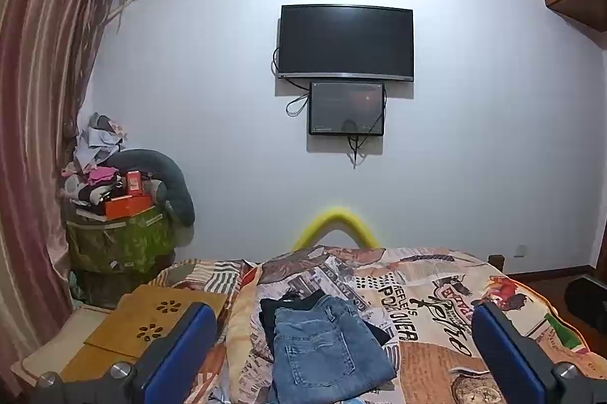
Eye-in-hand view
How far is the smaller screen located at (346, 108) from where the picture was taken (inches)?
I'd say 60 inches.
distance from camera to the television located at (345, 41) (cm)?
Roughly 145 centimetres.
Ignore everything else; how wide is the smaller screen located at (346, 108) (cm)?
Around 41 centimetres, I'd say.
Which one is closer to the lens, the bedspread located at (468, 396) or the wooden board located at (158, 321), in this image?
It looks like the bedspread is nearer.
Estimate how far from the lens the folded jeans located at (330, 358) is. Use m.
0.52 metres.
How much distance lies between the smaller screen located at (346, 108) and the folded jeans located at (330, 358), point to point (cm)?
That's roughly 131 centimetres.
